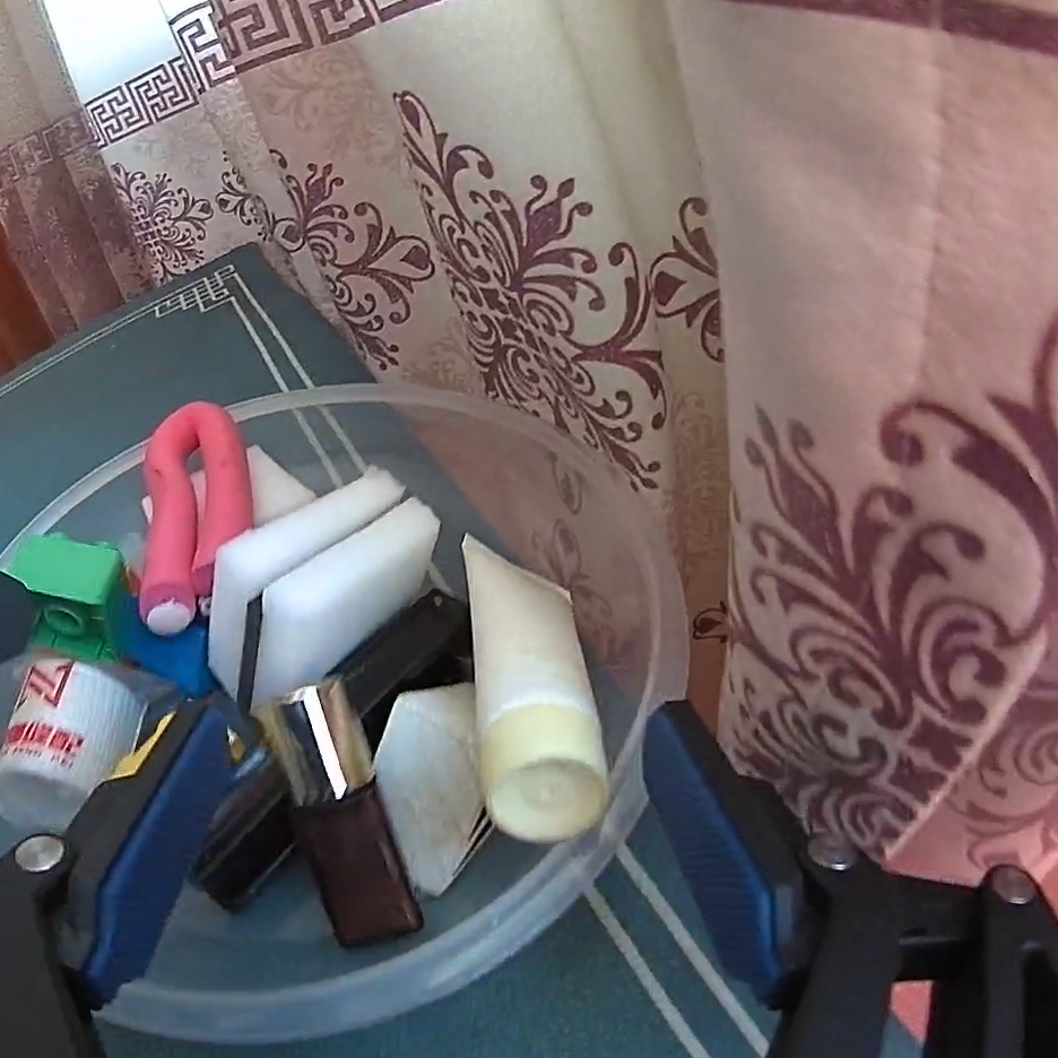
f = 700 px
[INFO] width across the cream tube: 0.9 in
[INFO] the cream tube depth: 5.0 in
